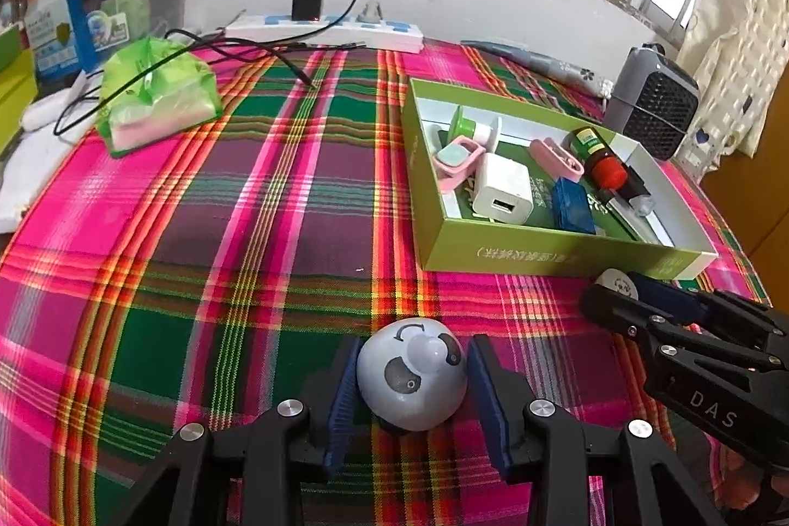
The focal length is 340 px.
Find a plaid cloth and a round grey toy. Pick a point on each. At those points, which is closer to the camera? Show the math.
Plaid cloth: at (239, 236), depth ≈ 14.8 cm
Round grey toy: at (411, 388), depth ≈ 10.2 cm
Comparison: 10.2 < 14.8
Answer: round grey toy
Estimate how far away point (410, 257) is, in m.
0.161
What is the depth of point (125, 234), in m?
0.131
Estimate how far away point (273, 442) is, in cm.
6.3
